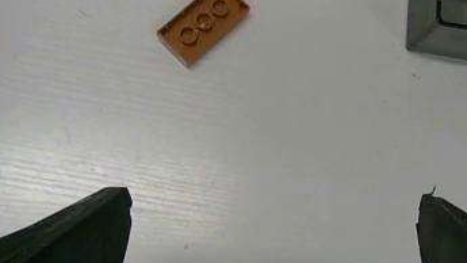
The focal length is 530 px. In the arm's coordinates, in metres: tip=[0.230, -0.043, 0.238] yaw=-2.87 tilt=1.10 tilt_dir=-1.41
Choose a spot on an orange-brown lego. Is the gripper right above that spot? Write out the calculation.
Orange-brown lego: pixel (218, 10)
Going straight down, the gripper lands at: (217, 234)
Offset right in the picture ≈ -0.005 m
Offset up in the picture ≈ 0.161 m
Picture right, in the arm's axes = (cos(yaw), sin(yaw)) = (cos(-2.87), sin(-2.87)) = (-0.963, -0.268)
Picture up, in the arm's axes = (-sin(yaw), cos(yaw)) = (0.268, -0.963)
Move = offset right × picture right + offset up × picture up = -0.005 × (-0.963, -0.268) + 0.161 × (0.268, -0.963) = (0.048, -0.154) m
Goal = tip + move = (0.230, -0.043) + (0.048, -0.154) = (0.278, -0.197) m
Length of the move = √(0.048² + (-0.154)²) = 0.161 m
Lined up (within 0.02 m)? 0.161 ≥ 0.02, so no
